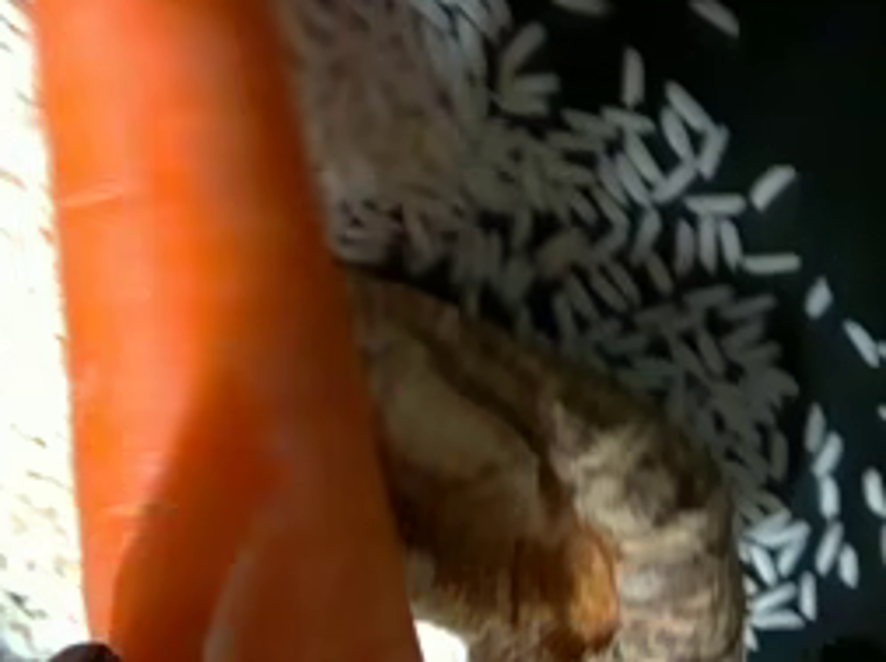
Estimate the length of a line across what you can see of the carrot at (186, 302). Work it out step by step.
True span ≈ 2.6 cm
Edge pixels: (67, 323), (336, 276)
Span in pixels = √((336 - 67)² + (323 - 276)²) = 273 px
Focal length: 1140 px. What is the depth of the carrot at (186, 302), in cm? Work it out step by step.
Depth = focal length × true span / span in pixels = 1140 × 2.6 / 273 = 10.9 cm
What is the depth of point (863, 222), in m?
0.131
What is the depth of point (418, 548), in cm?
13.3
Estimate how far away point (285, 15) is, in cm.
12.4
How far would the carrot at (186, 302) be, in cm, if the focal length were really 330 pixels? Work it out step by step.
Depth = focal length × true span / span in pixels = 330 × 2.6 / 273 = 3.1 cm
